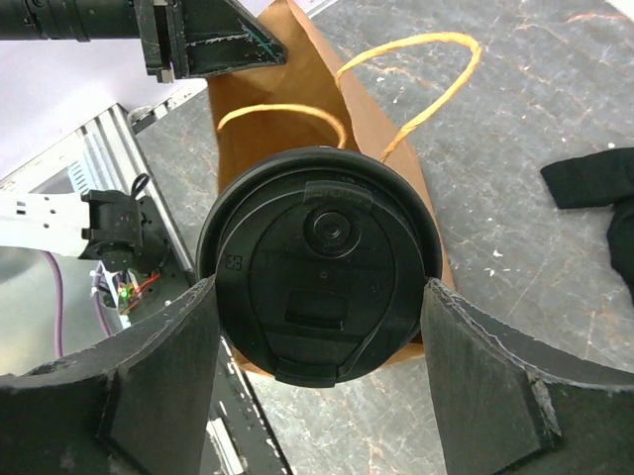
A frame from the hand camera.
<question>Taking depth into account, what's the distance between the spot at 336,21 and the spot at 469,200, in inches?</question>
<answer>Just about 15.1 inches.</answer>
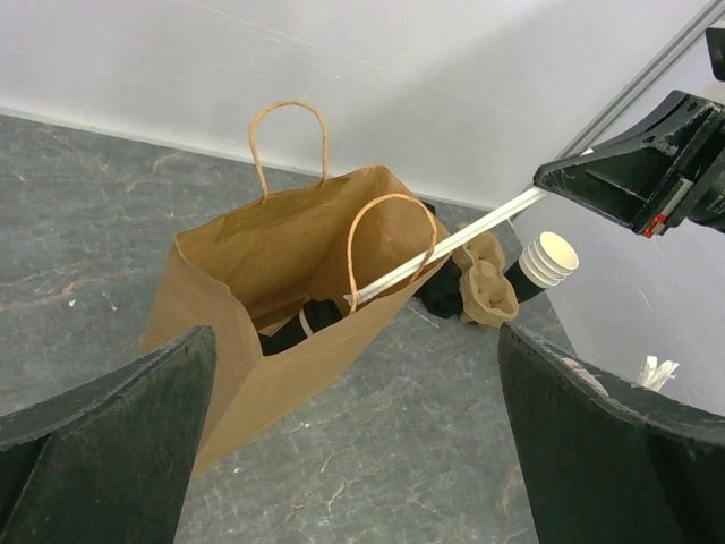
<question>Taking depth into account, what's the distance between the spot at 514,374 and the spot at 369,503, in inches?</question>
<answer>Just about 22.2 inches.</answer>
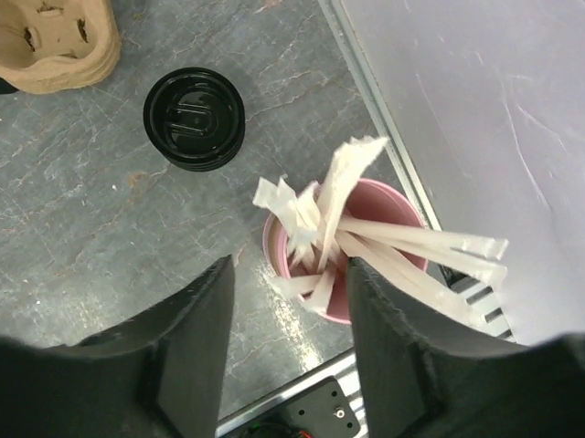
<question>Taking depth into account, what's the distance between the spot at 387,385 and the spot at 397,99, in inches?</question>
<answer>Just about 16.4 inches.</answer>
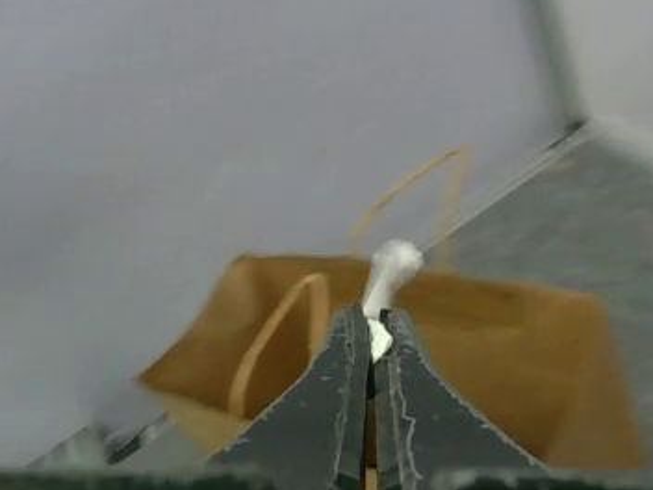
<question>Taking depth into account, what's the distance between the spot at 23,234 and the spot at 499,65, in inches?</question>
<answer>Just about 23.1 inches.</answer>
